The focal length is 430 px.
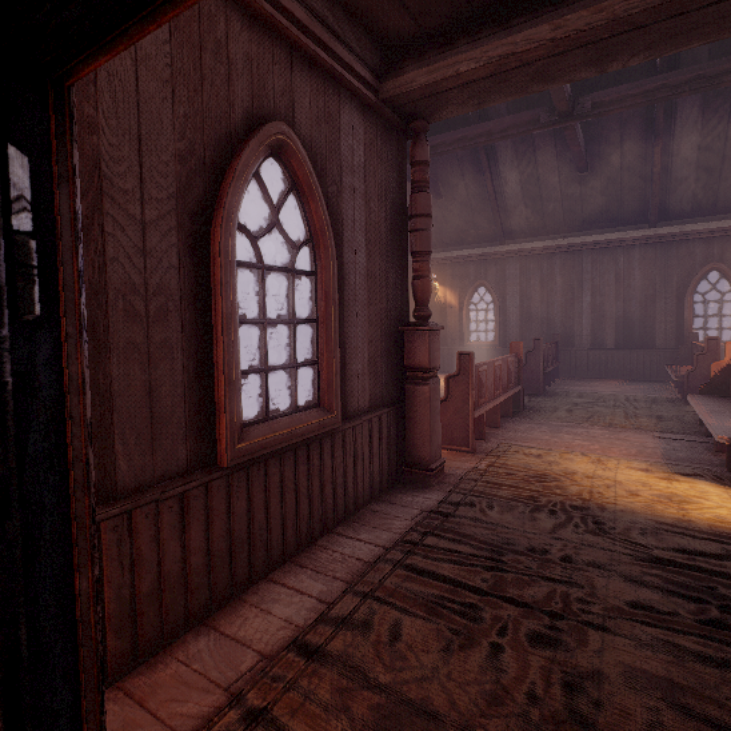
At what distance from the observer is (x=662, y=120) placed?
948cm

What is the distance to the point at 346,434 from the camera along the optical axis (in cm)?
373

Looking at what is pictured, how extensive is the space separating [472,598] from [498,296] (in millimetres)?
12341

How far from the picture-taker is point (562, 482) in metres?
4.48

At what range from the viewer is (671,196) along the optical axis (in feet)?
35.7

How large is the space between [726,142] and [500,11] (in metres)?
9.54

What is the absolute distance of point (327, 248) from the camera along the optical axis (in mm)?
3354

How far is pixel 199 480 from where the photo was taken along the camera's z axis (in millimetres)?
2467

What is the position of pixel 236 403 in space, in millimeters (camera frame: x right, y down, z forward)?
(-795, 229, 2632)

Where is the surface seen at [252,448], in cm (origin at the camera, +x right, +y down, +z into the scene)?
(-72, 53, 275)

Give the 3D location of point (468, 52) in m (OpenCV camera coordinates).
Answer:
(0.86, -2.62, 3.45)

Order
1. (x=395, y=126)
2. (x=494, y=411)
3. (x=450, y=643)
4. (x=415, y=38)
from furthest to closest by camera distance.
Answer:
(x=494, y=411) → (x=395, y=126) → (x=415, y=38) → (x=450, y=643)

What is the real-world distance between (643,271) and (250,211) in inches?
434

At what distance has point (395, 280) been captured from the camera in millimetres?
4498

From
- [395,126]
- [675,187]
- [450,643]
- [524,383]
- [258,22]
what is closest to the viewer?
[450,643]

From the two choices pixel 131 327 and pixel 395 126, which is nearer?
pixel 131 327

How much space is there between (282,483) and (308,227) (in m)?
1.92

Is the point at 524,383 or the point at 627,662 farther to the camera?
the point at 524,383

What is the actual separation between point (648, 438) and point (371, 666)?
5.67 m

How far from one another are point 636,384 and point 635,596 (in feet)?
33.0

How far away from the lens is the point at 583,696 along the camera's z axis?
1970mm

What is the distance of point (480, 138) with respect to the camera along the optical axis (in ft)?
28.9

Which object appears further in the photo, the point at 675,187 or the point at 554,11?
the point at 675,187
